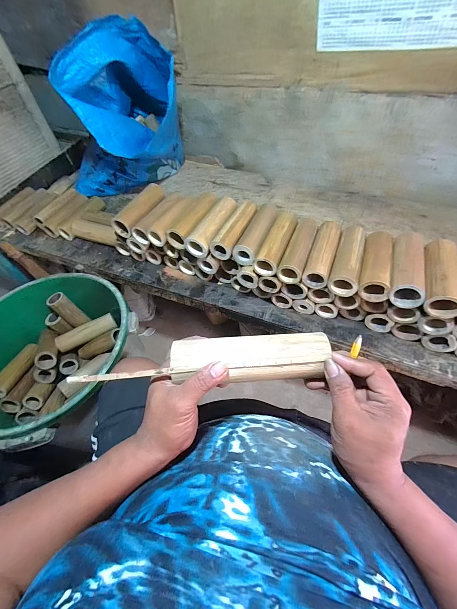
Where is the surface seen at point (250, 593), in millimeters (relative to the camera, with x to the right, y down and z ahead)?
(16, 214, 202)

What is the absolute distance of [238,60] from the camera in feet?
3.09

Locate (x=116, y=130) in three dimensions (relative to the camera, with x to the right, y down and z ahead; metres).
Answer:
(-0.325, -0.503, 0.790)

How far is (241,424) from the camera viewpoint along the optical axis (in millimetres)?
346

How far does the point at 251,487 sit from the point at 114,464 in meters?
0.14

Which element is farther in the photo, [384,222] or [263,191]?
[263,191]

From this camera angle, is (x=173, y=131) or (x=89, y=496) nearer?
(x=89, y=496)

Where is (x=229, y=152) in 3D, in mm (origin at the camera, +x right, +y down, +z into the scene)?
(2, -617, 1106)

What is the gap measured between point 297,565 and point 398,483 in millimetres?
120

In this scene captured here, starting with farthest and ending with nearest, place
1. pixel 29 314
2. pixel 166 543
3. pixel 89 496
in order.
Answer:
pixel 29 314, pixel 89 496, pixel 166 543

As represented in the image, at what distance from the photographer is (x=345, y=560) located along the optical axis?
0.752 ft

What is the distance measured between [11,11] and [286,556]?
188.8 cm

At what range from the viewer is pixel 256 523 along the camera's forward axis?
24.4cm

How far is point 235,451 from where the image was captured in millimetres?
305

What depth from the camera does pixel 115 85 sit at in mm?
849

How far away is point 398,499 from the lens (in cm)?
25.7

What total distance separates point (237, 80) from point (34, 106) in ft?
2.43

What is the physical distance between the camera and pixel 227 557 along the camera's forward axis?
0.733ft

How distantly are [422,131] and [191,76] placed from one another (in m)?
0.81

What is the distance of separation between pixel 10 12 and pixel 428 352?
191.1 centimetres

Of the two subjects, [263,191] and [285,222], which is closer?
[285,222]

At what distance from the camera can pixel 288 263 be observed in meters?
0.57

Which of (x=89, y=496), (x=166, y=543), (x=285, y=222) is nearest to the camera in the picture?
(x=166, y=543)
